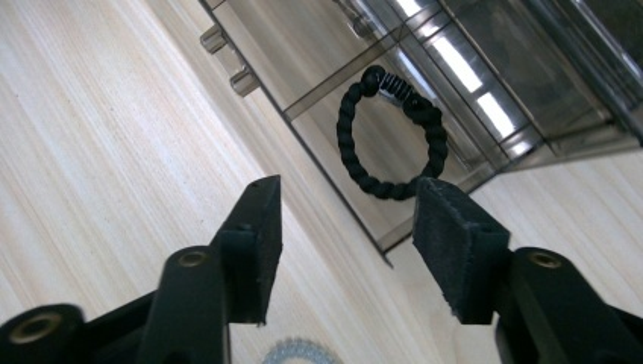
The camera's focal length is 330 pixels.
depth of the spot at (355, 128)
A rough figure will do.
Maybe 8 inches.
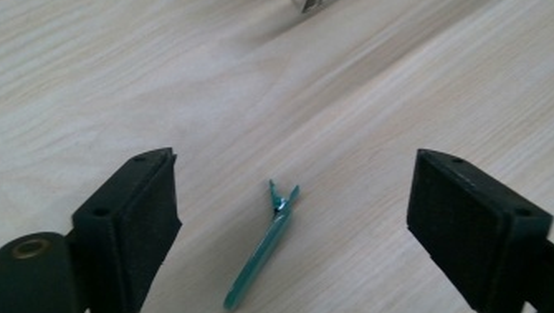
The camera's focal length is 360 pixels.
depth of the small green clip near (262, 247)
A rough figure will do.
Maybe 6 inches.
